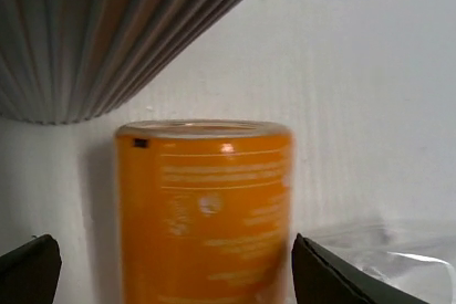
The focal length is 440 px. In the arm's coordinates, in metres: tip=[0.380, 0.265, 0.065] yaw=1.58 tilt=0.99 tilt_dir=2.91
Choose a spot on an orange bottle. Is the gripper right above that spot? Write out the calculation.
Orange bottle: at (206, 194)
Going straight down, the gripper lands at: (174, 246)
Error right in the image ≈ 0.000 m
Error up in the image ≈ 0.016 m
Image right, in the arm's axes = (cos(yaw), sin(yaw)) = (cos(1.58), sin(1.58)) = (-0.009, 1.000)
Image up, in the arm's axes = (-sin(yaw), cos(yaw)) = (-1.000, -0.009)
Move = error right · image right + error up · image up = 0.000 · (-0.009, 1.000) + 0.016 · (-1.000, -0.009) = (-0.016, 0.000) m
Goal = tip + move = (0.380, 0.265) + (-0.016, 0.000) = (0.364, 0.265) m
Distance to move = √((-0.016)² + 0.000²) = 0.016 m
Lined up (within 0.02 m)? 0.016 < 0.02, so yes
